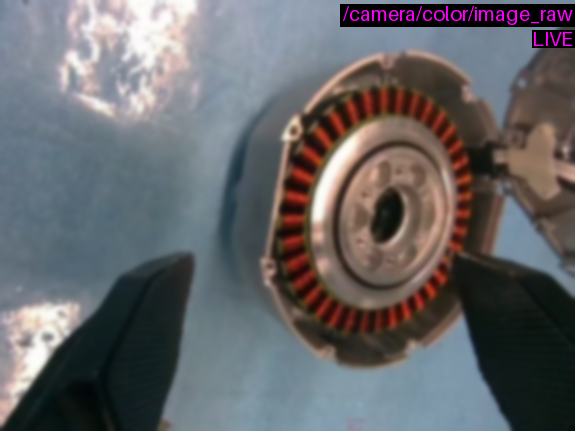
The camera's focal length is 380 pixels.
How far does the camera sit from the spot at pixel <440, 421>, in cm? 19.8 cm.
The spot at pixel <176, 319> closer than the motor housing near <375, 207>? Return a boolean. True
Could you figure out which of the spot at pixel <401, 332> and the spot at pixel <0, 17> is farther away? The spot at pixel <401, 332>.
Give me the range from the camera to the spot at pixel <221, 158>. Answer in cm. 12.2 cm.
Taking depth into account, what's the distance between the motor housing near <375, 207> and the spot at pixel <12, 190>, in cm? 10.1 cm.
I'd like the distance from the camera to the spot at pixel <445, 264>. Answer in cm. 13.8 cm.
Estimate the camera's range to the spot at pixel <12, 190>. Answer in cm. 9.6 cm.
